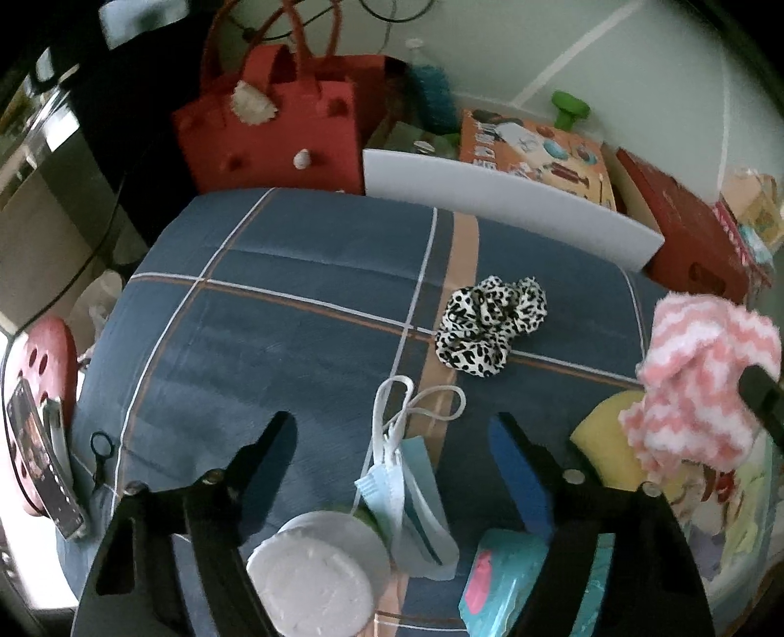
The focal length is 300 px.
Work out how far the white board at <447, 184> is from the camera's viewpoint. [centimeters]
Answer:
About 30.7cm
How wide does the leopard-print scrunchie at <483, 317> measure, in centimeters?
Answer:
About 5.5cm
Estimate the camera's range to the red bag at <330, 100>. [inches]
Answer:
About 9.5in
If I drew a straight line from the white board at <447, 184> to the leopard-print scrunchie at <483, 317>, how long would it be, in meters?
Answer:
About 0.185m
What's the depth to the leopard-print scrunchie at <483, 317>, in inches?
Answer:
About 8.4in
